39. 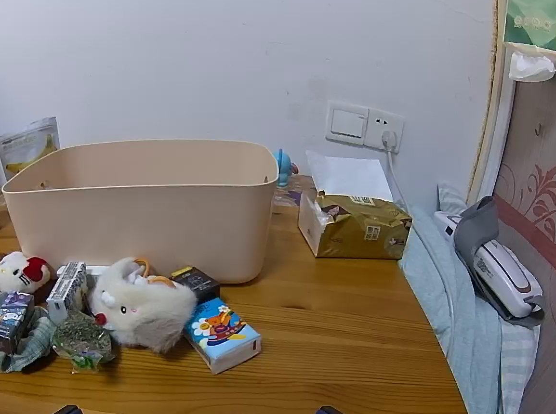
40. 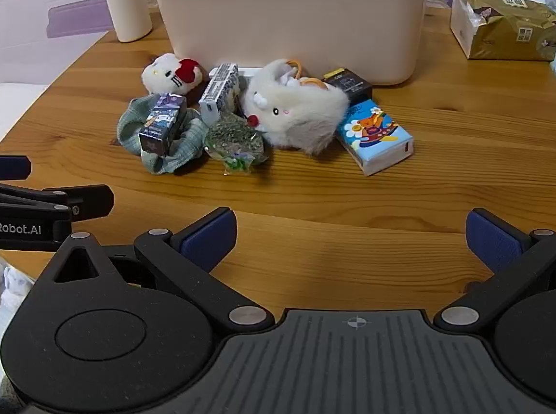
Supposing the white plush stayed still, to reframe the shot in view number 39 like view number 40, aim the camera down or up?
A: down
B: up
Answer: A: down
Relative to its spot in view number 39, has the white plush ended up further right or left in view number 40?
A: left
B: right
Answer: B: right
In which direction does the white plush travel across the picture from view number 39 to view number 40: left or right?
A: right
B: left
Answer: A: right
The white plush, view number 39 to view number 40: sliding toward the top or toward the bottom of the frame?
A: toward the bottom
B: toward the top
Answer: B: toward the top
